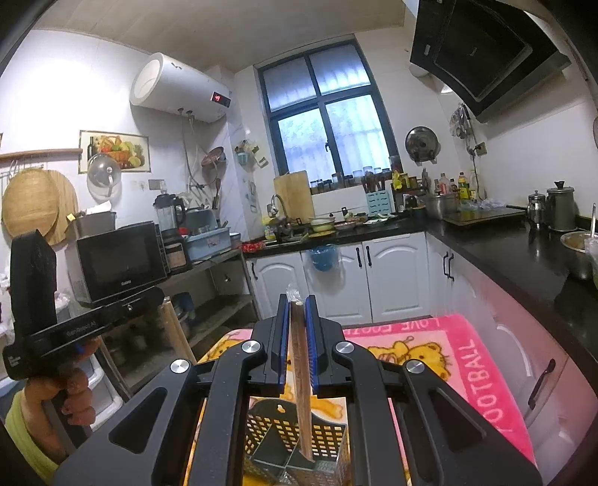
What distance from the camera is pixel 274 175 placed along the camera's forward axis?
6.796 feet

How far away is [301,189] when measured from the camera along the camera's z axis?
197.8 centimetres

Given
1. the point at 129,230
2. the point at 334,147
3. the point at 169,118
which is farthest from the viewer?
the point at 334,147

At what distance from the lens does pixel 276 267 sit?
5.249 ft

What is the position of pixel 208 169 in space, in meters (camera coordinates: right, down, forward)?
(-0.772, -0.666, 1.834)

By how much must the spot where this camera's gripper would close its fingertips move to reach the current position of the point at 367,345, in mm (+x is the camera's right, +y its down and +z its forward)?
(191, 234, 429)

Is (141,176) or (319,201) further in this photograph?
(319,201)

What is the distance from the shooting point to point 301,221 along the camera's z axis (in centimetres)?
199.0

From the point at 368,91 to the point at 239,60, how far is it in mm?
1365

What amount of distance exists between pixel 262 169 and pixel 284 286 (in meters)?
1.14

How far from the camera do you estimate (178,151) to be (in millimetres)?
1558

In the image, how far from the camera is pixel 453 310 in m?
0.82

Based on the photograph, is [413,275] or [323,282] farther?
[323,282]

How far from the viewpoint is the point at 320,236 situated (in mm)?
1529

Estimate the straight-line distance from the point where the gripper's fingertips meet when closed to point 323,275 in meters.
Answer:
1.39

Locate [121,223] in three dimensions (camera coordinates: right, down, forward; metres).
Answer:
(-1.068, -0.132, 1.096)

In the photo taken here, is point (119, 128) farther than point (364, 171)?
No

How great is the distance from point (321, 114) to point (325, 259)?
146.0 cm

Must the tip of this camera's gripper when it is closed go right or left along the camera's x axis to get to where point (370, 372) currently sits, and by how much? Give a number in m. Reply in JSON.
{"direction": "right", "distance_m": 0.023}

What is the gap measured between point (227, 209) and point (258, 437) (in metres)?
1.85

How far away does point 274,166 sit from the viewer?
2074 mm

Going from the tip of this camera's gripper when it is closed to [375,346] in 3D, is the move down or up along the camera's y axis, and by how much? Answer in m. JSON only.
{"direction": "down", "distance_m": 0.233}

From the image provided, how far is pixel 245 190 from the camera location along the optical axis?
6.483 ft

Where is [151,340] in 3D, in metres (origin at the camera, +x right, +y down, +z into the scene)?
(-0.781, 0.512, 0.979)

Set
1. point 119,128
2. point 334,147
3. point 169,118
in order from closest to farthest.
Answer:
point 119,128
point 169,118
point 334,147

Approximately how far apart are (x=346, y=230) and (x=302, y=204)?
58.3cm

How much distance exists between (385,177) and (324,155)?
23.64 inches
